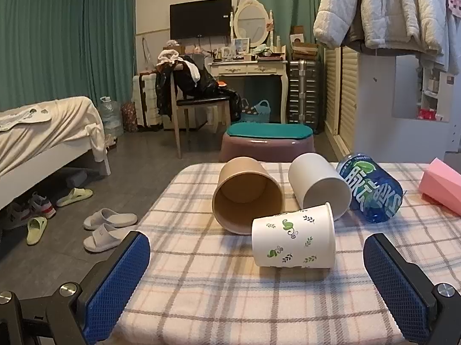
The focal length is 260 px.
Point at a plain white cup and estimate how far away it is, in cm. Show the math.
Pixel: (319, 186)
Edge pixels: (298, 202), (337, 172)
Size in pixels = sqrt((337 - 298)**2 + (202 - 172)**2) = 49 px
Real size ~ 6.6 cm
Distance = focal length * real size / size in pixels = 260 * 6.6 / 49 = 35.0 cm
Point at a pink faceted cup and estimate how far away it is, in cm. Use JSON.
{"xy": [448, 187], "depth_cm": 32.7}
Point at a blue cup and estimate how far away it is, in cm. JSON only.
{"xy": [370, 194], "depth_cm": 31.5}
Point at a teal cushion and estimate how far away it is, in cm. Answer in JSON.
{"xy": [269, 131], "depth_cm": 93.4}
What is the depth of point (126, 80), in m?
3.02
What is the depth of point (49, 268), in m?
0.80
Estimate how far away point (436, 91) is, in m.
1.38
